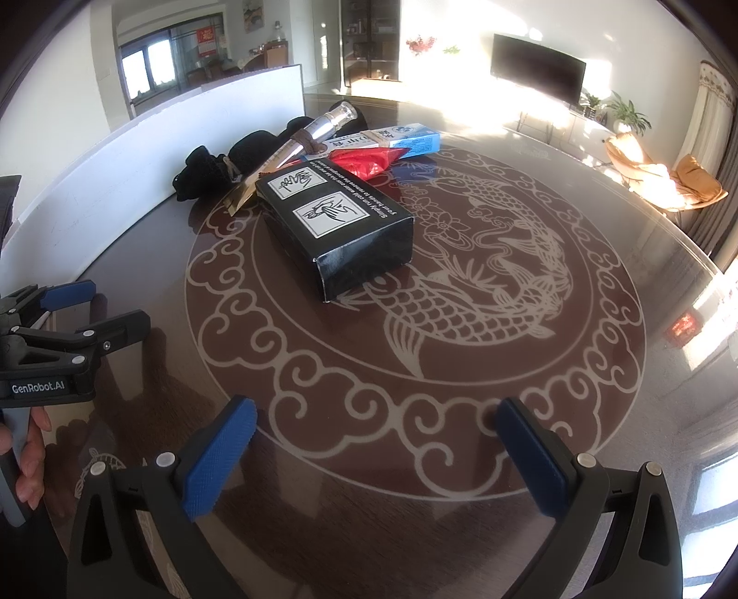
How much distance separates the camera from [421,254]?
0.575ft

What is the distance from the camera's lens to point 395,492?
9.9 centimetres

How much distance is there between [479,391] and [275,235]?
161mm

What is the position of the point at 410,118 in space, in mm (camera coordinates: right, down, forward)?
(57, -312, 363)

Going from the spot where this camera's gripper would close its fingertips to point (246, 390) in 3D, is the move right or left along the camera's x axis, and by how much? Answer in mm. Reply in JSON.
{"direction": "left", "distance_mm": 63}

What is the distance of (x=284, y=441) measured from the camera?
110 mm

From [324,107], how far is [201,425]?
1.792ft

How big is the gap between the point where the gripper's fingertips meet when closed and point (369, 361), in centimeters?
1.7

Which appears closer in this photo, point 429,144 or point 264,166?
point 264,166

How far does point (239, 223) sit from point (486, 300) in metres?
0.187

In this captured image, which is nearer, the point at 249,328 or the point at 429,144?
the point at 249,328

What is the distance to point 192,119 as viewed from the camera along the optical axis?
0.198m

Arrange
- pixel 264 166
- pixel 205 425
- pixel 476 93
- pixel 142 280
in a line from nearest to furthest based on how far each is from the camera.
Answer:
pixel 205 425 < pixel 142 280 < pixel 264 166 < pixel 476 93

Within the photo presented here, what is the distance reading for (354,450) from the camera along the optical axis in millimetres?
109

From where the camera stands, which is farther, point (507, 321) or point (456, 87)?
point (456, 87)

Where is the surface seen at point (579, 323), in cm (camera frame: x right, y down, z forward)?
(12.9, 0.4, 14.5)

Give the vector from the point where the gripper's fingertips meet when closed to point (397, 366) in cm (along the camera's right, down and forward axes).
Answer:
(1.0, -1.3, 0.3)

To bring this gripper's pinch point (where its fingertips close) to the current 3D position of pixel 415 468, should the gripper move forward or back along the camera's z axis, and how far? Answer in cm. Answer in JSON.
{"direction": "back", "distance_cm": 2.5}

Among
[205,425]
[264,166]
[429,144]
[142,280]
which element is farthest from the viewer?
[429,144]

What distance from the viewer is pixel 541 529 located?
8.2 centimetres

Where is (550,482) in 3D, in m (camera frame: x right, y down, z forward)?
(0.052, 0.049, 0.061)

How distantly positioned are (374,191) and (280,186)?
6.0 cm

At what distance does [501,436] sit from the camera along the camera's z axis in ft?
0.338

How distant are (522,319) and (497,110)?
280.5cm

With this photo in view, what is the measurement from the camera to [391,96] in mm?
2368

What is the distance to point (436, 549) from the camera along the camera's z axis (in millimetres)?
83

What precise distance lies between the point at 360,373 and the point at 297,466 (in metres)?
0.052
